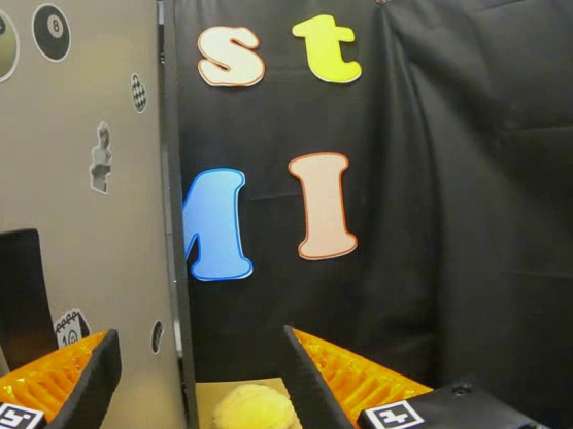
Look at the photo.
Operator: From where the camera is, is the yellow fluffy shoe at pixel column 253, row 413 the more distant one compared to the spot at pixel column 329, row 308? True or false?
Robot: false
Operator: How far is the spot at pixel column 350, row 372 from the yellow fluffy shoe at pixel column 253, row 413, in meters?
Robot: ~0.594 meters
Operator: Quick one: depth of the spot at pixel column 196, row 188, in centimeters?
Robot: ~80.8 centimeters
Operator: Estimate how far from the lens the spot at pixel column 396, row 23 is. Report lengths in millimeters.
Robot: ~949 millimeters
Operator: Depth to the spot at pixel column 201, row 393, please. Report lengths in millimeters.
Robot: ~737 millimeters
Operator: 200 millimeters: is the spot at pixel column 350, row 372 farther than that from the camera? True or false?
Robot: false
